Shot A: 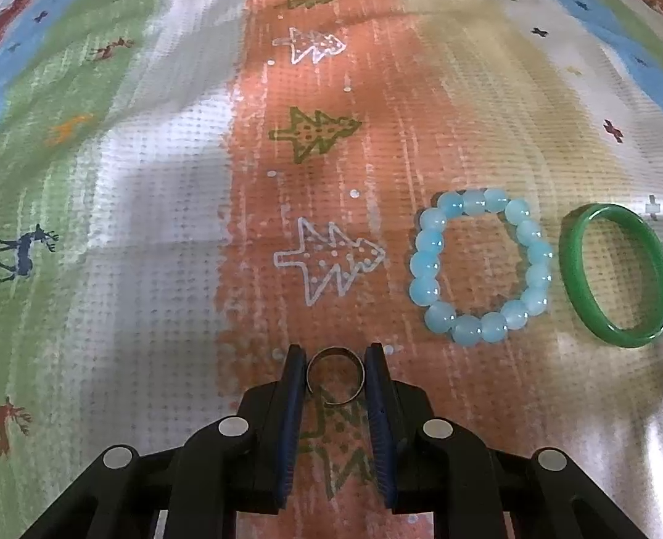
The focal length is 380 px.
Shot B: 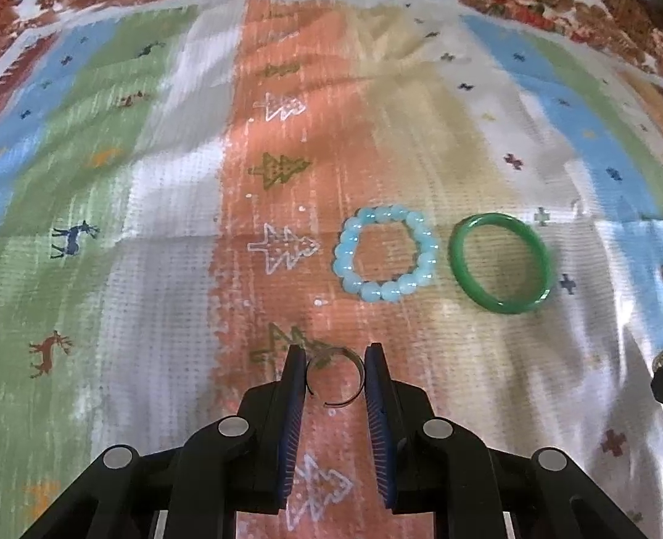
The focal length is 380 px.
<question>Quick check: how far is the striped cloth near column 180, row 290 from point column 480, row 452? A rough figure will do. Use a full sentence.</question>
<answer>The direct distance between the striped cloth near column 180, row 290 and point column 480, row 452 works out to 18 cm.</answer>
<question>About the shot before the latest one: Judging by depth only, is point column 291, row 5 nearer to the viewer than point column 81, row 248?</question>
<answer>No</answer>
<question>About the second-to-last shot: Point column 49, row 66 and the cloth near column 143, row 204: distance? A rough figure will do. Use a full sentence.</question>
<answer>The segment joining point column 49, row 66 and the cloth near column 143, row 204 has a length of 18 cm.</answer>
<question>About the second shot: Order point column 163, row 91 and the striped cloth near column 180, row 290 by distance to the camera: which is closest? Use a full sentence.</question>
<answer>Weighing point column 163, row 91 against the striped cloth near column 180, row 290 for camera distance, the nearer is the striped cloth near column 180, row 290.</answer>
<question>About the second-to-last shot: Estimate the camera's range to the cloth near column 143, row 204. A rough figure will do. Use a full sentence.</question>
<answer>The cloth near column 143, row 204 appears at a camera distance of 15 cm.</answer>
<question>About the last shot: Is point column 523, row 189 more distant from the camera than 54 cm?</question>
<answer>No</answer>
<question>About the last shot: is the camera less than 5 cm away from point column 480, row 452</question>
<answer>No</answer>
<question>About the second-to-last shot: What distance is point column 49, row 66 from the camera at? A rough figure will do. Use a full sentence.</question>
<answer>The camera is separated from point column 49, row 66 by 19 cm.</answer>
